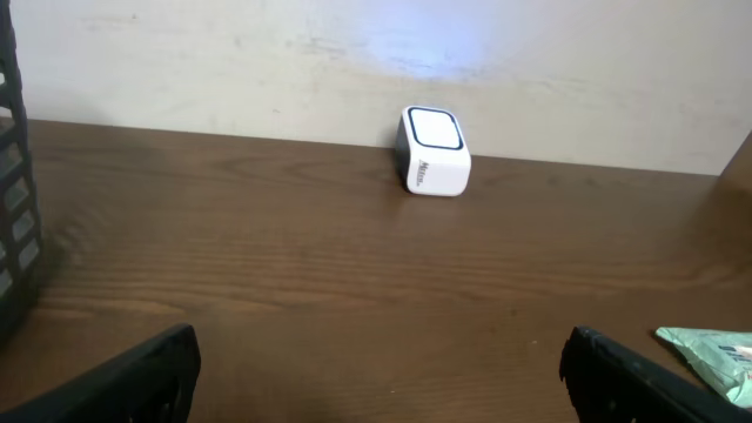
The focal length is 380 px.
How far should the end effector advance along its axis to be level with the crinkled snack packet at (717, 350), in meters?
0.173
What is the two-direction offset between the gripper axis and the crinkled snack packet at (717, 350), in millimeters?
295 to the right, then 181 down
